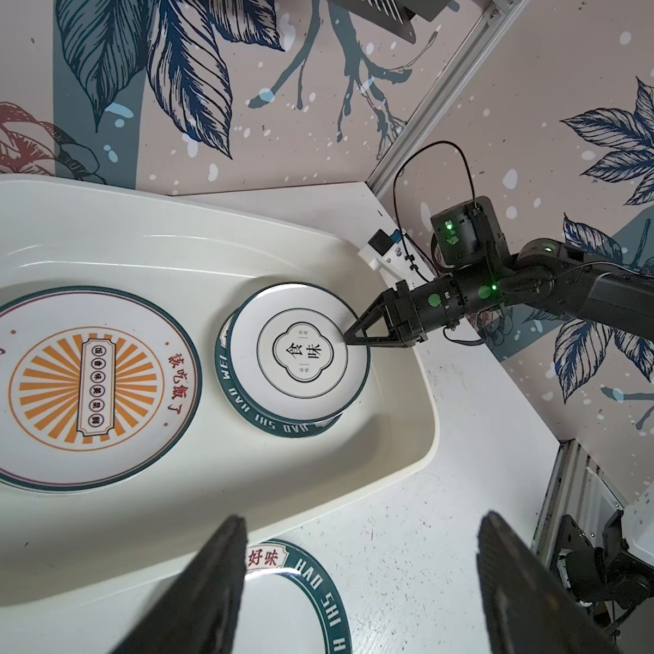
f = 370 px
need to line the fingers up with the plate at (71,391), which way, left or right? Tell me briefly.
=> Confirmed: left.
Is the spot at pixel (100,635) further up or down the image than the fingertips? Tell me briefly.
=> In the image, the spot at pixel (100,635) appears further down.
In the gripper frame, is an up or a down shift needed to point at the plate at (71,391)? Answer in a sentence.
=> It's down in the gripper's frame.
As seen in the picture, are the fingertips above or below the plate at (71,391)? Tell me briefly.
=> The fingertips appear below the plate at (71,391) in the picture.
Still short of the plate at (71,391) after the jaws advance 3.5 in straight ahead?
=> yes
